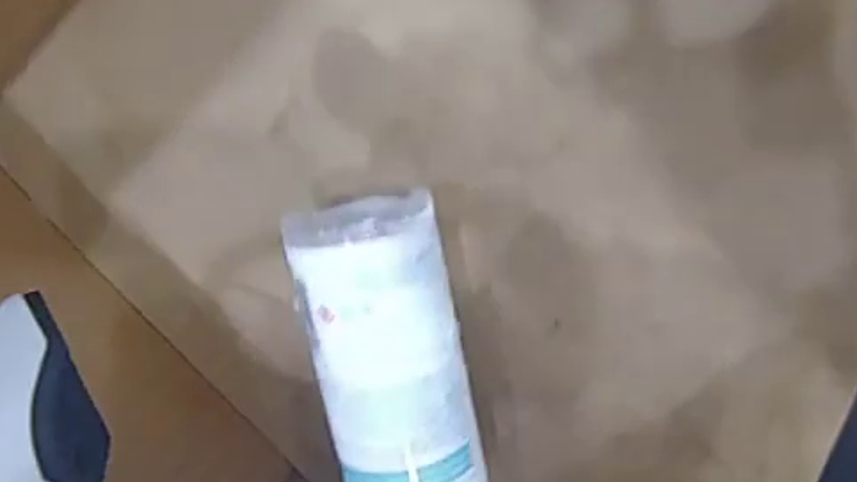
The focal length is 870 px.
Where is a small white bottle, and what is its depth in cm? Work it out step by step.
Position in the image: (383, 372)
Edge pixels: (333, 448), (475, 415)
Size in pixels = sqrt((475 - 333)**2 + (448 - 415)**2) = 146 px
Physical size ~ 3.7 cm
Depth = focal length * physical size / size in pixels = 870 * 3.7 / 146 = 22.0 cm
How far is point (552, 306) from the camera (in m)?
0.250
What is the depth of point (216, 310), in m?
0.260
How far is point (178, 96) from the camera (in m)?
0.245
